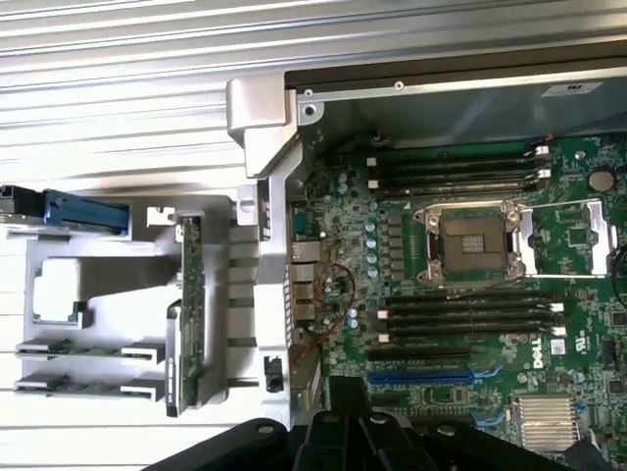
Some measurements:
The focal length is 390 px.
What depth does the camera see the bare processor socket near (470,244) at (centimeters)? The camera is 35.0 cm from the bare processor socket near (470,244).
Does the point at (414,345) lie beyond 20 cm of the camera? (yes/no) yes
What is the distance between the camera and the point at (568,354) (centimeters)? It's roughly 33.9 cm from the lens.
Is the point at (339,142) farther from the camera than the point at (238,101), or is it the other way around? Looks like the point at (339,142).
What distance separates the grey holder near (245,294) from the bare processor socket near (470,244) (centimeters)? Looks like 22.2 cm.
